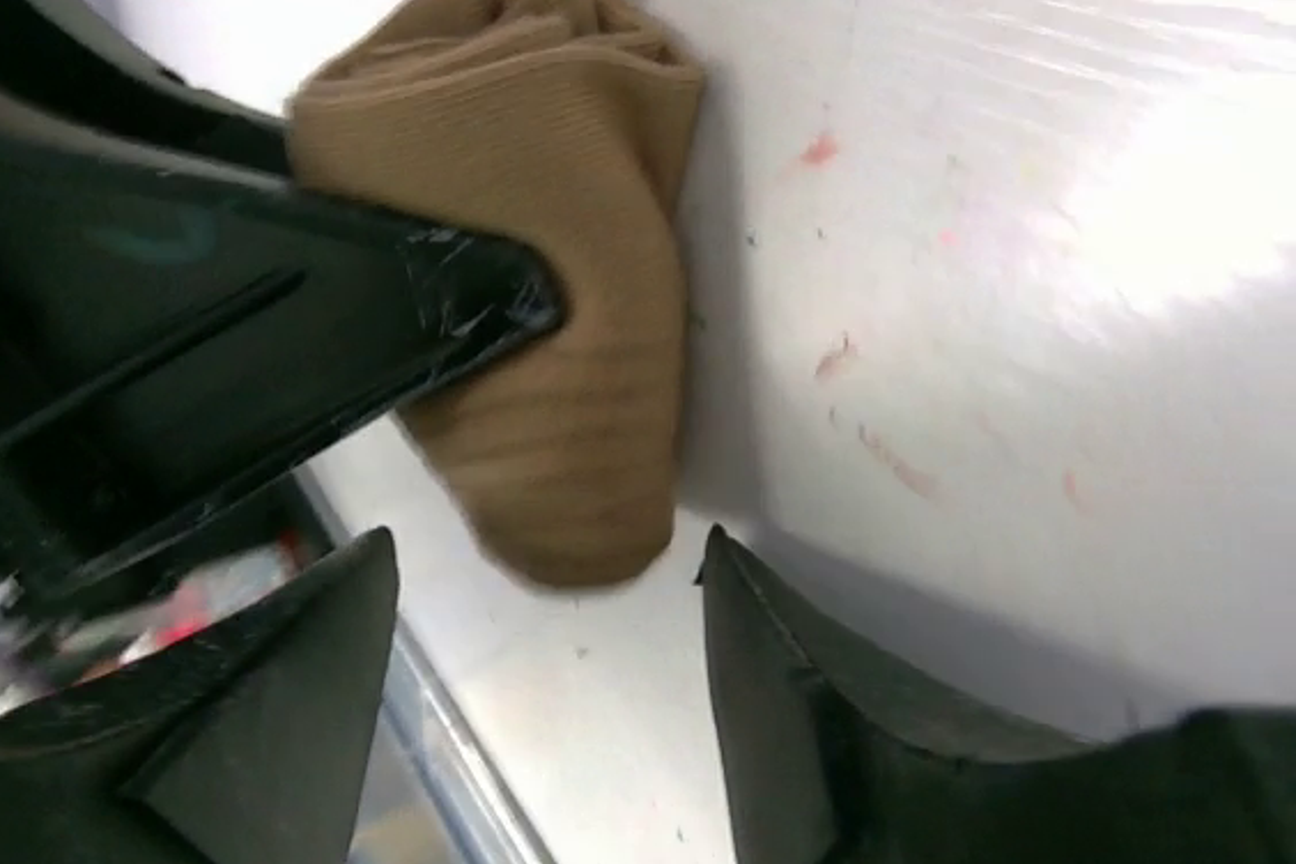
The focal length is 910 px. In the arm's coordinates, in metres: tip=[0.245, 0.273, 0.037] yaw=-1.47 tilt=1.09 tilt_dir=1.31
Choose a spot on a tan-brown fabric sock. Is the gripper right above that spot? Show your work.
Tan-brown fabric sock: at (518, 104)
Spot straight below the gripper: (547, 555)
Offset right in the image ≈ -0.009 m
Offset up in the image ≈ 0.069 m
Image right, in the arm's axes = (cos(yaw), sin(yaw)) = (cos(-1.47), sin(-1.47)) = (0.101, -0.995)
Image up, in the arm's axes = (-sin(yaw), cos(yaw)) = (0.995, 0.101)
Move = offset right * image right + offset up * image up = -0.009 * (0.101, -0.995) + 0.069 * (0.995, 0.101) = (0.068, 0.016) m
Goal = tip + move = (0.245, 0.273) + (0.068, 0.016) = (0.313, 0.289) m
Distance to move = sqrt(0.068^2 + 0.016^2) = 0.070 m
Lined up (within 0.02 m)? 0.070 >= 0.02, so no
